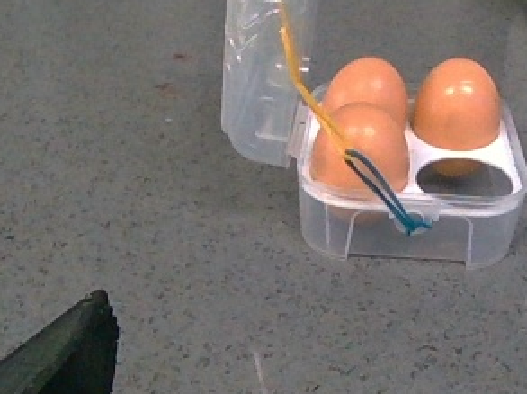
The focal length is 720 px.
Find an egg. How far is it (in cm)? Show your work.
Pixel: (367, 80)
Opposite edges: (333, 79), (406, 96)
Apparent span = √((406 − 333)² + (96 − 79)²) = 75 px
True span ≈ 3.5 cm
Depth = focal length × true span ÷ apparent span = 720 × 3.5 ÷ 75 = 33.6 cm
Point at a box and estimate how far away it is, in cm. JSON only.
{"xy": [472, 211], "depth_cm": 29.1}
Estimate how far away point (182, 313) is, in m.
0.279
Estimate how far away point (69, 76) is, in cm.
44.7
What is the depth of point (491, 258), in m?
0.310
